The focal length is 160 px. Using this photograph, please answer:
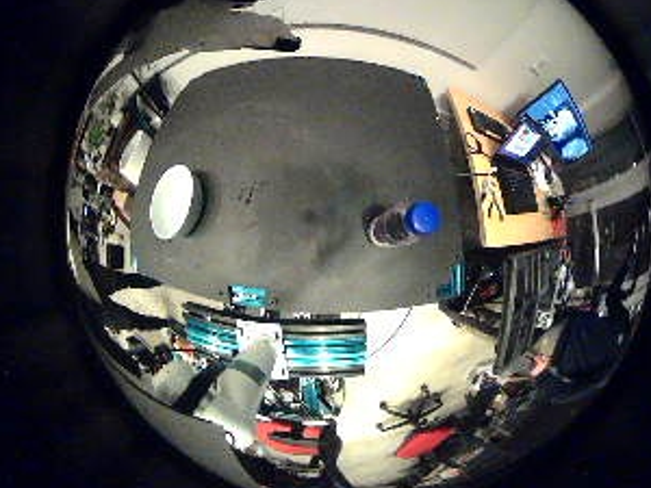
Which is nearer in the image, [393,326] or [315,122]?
[315,122]

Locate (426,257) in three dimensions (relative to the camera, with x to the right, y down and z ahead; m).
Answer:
(0.246, 0.041, 0.363)

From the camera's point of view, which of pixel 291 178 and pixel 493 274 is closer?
pixel 291 178

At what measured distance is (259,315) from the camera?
49.6 centimetres

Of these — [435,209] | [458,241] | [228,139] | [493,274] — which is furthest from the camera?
[493,274]

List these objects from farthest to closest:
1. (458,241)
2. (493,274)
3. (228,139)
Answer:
(493,274) > (228,139) > (458,241)

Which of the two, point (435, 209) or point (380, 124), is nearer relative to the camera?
point (435, 209)

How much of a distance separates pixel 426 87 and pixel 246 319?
108.8cm

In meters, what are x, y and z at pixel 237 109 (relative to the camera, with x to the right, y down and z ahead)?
(-0.335, -0.438, 0.422)

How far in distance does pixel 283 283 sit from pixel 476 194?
0.65m

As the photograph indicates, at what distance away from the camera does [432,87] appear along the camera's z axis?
0.45m

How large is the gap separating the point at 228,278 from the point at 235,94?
2.121 feet

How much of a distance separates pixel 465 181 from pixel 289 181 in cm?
107.1

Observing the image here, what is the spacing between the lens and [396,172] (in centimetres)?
37.7

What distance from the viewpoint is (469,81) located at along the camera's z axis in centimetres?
31.2

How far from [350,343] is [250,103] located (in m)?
0.85

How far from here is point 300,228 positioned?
0.39 m

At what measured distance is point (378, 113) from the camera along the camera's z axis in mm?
392

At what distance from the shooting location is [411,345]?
41.90 inches

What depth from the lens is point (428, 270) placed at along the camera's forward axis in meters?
0.36

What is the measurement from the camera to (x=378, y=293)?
14.35 inches

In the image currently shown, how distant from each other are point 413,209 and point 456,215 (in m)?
0.32

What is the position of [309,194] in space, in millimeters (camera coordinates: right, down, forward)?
(-42, -118, 387)
